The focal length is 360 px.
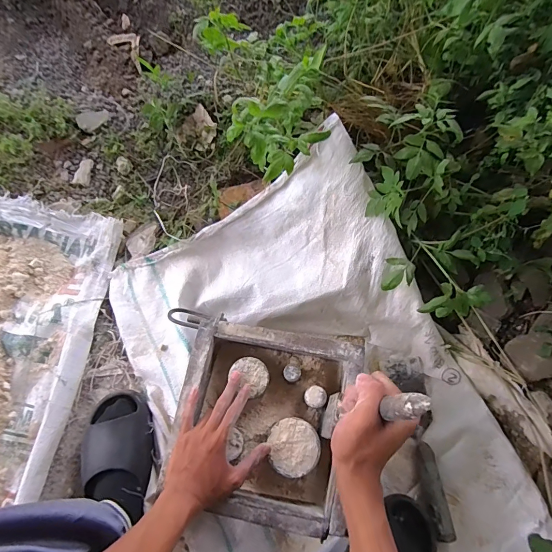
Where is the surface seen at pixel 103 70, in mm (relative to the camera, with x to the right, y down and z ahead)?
(-441, -523, 930)

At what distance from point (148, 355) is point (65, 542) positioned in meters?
0.305

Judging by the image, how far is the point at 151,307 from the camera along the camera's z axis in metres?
0.676

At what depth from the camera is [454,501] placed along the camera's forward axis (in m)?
0.573

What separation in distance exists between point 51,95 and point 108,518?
92.3cm

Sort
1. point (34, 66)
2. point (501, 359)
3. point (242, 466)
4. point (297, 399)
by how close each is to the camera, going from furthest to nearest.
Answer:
point (34, 66) → point (501, 359) → point (297, 399) → point (242, 466)

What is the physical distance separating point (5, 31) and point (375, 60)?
1016 millimetres

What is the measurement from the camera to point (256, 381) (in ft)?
1.740

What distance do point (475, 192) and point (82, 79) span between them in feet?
3.117

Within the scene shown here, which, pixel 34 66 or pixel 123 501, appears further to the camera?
pixel 34 66

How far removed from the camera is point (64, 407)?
61.1 centimetres

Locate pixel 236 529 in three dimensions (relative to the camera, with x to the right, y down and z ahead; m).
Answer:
(-0.061, 0.389, 0.560)

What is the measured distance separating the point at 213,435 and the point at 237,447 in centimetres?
4.6

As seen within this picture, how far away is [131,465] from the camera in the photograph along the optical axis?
1.773ft

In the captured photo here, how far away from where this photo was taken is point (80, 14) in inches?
39.82

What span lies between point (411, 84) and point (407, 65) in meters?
0.034

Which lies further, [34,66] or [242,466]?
[34,66]

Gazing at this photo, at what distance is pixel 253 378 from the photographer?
0.532 meters

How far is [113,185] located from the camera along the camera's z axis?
0.809 m

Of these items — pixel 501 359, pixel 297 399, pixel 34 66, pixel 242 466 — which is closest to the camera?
pixel 242 466

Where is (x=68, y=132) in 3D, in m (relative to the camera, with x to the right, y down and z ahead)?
(-0.476, -0.329, 0.838)

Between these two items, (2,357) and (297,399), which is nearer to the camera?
(297,399)

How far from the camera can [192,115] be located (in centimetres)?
83.4
